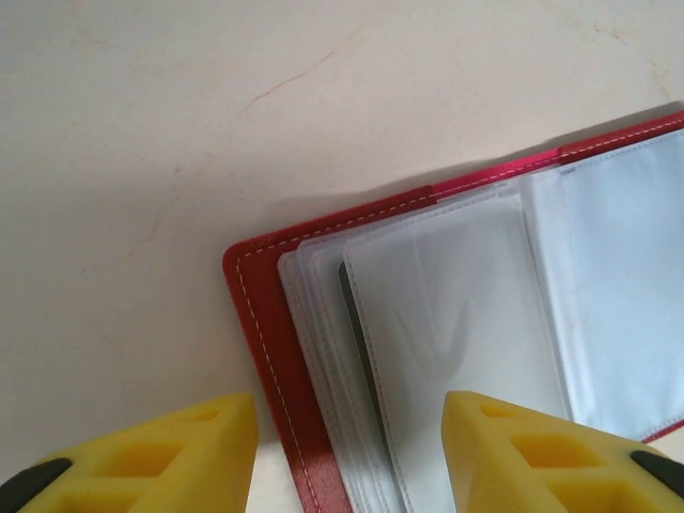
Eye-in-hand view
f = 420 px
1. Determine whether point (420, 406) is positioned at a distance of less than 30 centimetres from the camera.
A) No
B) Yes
B
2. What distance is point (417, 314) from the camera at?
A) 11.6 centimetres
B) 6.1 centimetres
A
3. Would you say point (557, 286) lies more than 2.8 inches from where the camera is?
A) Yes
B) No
A
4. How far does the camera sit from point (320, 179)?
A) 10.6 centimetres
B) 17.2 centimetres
A
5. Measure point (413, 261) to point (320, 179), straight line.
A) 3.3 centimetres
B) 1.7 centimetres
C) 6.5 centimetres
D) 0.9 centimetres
A
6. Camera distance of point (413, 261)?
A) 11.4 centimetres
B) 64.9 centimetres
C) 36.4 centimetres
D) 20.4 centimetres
A
